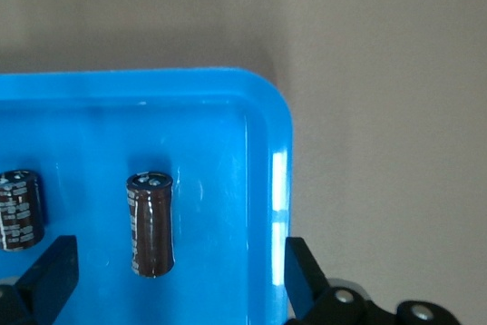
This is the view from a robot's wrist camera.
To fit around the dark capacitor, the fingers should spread 1.0 in.
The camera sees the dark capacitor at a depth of 8.2 in.
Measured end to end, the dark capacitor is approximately 2.6 in.
